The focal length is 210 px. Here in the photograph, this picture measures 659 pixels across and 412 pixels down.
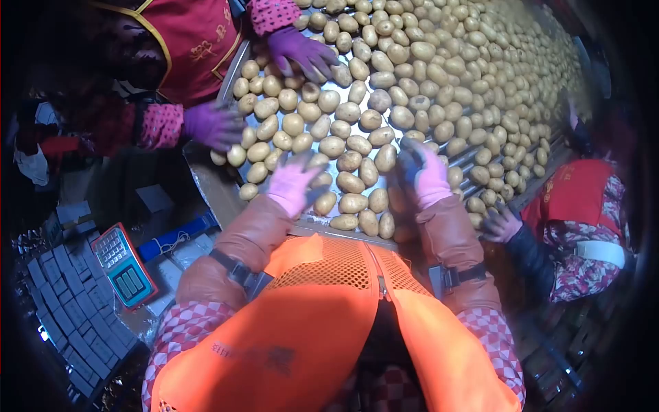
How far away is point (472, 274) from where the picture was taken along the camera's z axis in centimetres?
27.7

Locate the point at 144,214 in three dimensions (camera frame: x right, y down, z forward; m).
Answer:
(-1.238, 0.105, 1.079)

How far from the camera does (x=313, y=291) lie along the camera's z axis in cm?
22.2

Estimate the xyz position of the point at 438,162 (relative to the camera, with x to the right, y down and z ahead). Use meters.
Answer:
(0.217, -0.068, 0.348)

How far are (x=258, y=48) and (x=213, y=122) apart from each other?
0.234m

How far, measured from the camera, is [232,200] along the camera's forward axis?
0.786m

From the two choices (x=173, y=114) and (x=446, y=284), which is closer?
(x=446, y=284)

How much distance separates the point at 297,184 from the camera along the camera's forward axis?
1.503 ft

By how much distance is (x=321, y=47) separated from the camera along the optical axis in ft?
1.262

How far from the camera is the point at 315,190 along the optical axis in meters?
0.490

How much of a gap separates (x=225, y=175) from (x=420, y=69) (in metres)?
0.753

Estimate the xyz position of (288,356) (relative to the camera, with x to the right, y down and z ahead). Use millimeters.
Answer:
(-28, 130, 137)

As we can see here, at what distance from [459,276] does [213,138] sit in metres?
0.604

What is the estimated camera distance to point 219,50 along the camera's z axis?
0.360 meters

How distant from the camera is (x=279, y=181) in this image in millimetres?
461

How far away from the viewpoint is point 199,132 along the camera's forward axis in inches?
17.49

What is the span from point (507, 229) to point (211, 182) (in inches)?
38.19

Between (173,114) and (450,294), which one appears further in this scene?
(173,114)

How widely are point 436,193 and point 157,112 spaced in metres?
0.601

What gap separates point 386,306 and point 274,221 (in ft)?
0.893
